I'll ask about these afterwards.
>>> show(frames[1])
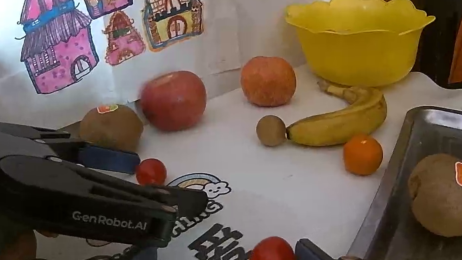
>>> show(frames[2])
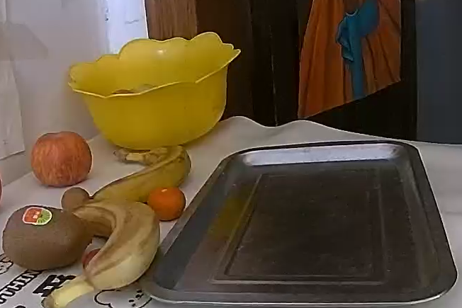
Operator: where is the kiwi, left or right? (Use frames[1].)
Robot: right
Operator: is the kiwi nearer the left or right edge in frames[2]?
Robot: left
